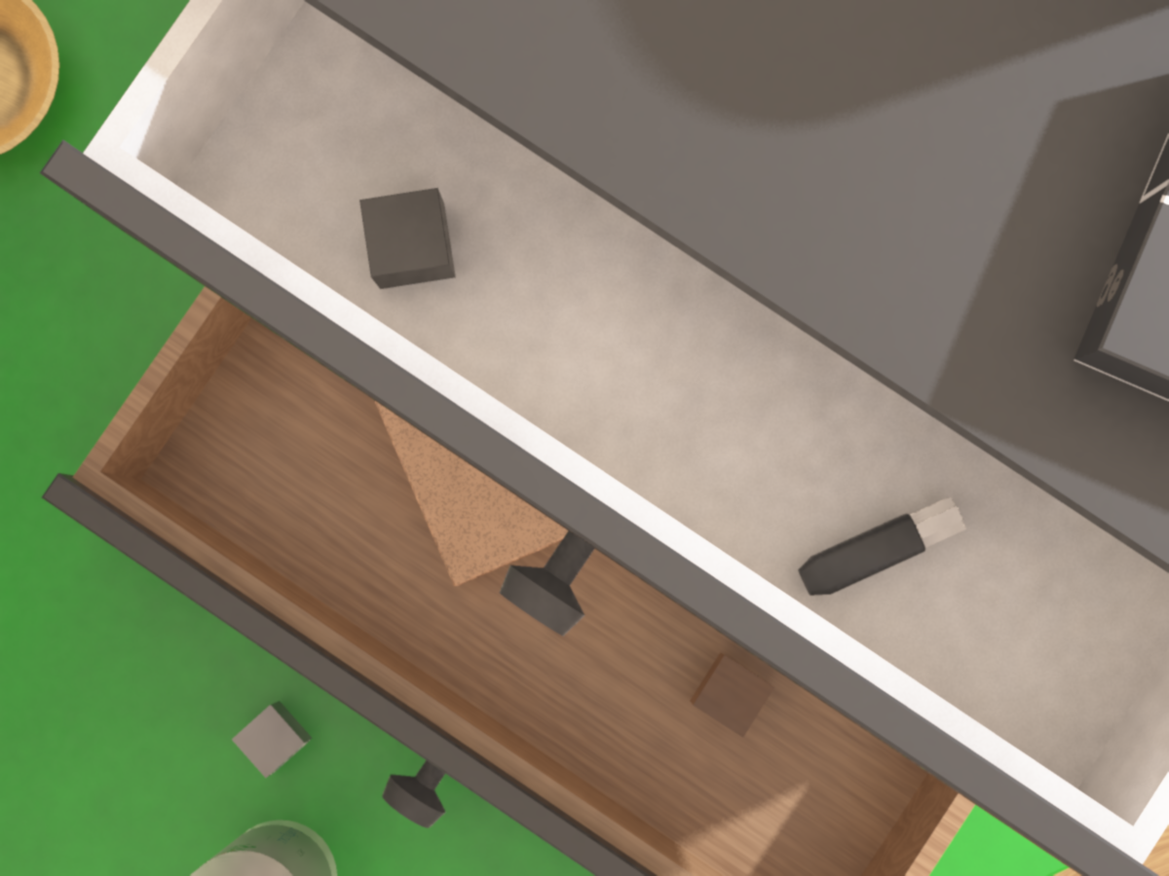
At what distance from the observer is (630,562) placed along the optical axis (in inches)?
19.97

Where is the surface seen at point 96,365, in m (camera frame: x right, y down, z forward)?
(-0.222, -0.033, 0.807)

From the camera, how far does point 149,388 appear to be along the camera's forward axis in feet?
2.377

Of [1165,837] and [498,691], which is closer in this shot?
[498,691]

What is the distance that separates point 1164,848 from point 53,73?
3.804ft

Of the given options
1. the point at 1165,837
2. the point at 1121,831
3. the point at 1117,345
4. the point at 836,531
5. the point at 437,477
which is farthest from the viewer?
the point at 1165,837

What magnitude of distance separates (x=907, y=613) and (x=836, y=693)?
90mm

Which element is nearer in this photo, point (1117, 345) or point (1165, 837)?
point (1117, 345)

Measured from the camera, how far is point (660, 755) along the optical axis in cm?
77.8

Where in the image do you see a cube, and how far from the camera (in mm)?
(732, 694), 755 mm

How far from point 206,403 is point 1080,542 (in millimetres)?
394

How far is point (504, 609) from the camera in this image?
78.3 cm

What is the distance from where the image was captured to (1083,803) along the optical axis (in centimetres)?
51.7

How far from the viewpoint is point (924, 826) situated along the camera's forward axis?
727 mm

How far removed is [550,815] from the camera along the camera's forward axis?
2.286 feet

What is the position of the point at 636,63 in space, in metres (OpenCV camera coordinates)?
(0.015, -0.106, 0.502)

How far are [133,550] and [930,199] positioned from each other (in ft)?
1.191

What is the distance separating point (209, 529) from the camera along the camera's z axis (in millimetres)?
773
